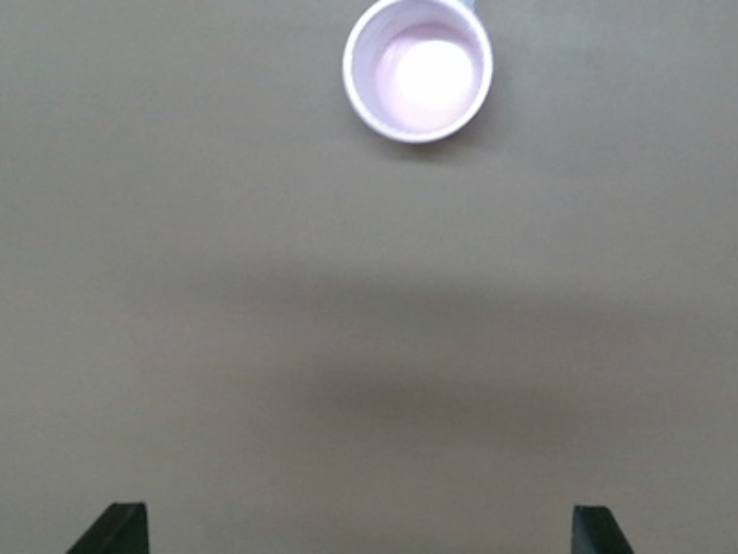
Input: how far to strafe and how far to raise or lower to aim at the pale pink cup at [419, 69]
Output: 1.8cm right and 16.2cm up
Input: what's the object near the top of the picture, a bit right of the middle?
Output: it's a small cup seen from above.
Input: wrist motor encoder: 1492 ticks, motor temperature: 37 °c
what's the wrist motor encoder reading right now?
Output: the wrist motor encoder reads 1492 ticks.
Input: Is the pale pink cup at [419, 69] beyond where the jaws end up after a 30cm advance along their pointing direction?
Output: Yes
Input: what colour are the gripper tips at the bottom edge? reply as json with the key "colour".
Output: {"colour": "black"}
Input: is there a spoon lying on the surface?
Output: no, there isn't
